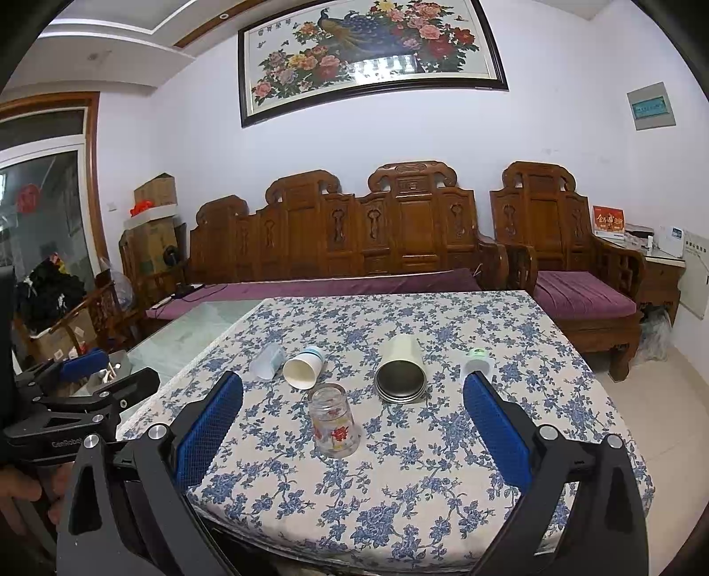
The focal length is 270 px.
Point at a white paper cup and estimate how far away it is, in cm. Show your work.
Pixel: (301, 371)
Endpoints: (293, 386), (314, 345)
Apparent span = sqrt((314 - 293)**2 + (386 - 345)**2) = 46 px
True span ~ 9.7 cm
Distance = focal length * true span / apparent span = 270 * 9.7 / 46 = 56.9 cm
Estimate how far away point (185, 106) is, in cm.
161.0
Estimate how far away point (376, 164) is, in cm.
150.8
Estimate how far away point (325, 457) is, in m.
0.363
